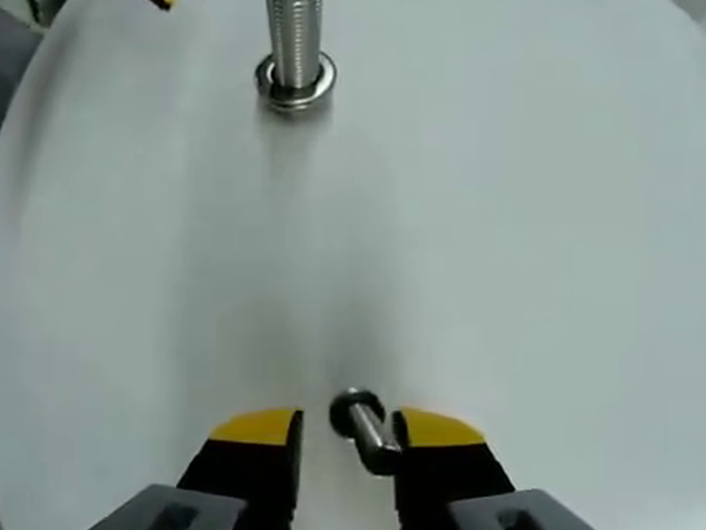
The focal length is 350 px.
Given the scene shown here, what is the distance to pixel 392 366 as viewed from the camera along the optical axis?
0.135 metres

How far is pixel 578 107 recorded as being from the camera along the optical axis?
0.579 feet

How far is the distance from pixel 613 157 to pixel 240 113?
222 mm

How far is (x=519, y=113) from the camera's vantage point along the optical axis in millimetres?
167

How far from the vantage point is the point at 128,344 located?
0.410 feet

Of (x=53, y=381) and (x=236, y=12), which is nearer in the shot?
(x=53, y=381)

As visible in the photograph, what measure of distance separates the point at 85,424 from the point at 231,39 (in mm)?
213

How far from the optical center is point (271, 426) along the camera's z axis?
0.092 meters

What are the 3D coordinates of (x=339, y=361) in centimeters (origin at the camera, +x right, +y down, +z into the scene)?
(-0.5, 3.7, 13.3)

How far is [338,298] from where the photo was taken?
138 mm

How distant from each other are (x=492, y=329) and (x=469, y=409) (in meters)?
0.035

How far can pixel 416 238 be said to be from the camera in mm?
146

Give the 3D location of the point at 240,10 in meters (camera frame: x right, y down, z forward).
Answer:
(-0.066, -0.155, 0.165)

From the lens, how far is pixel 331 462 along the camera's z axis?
0.125m

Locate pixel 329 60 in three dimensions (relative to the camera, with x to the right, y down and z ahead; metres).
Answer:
(-0.009, -0.093, 0.142)

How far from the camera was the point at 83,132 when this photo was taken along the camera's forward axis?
141 millimetres

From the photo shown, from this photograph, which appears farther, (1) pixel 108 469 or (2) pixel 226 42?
(2) pixel 226 42

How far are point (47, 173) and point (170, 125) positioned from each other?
8.1cm

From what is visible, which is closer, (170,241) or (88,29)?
(170,241)

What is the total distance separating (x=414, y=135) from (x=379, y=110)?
2.1cm

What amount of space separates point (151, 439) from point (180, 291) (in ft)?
0.217
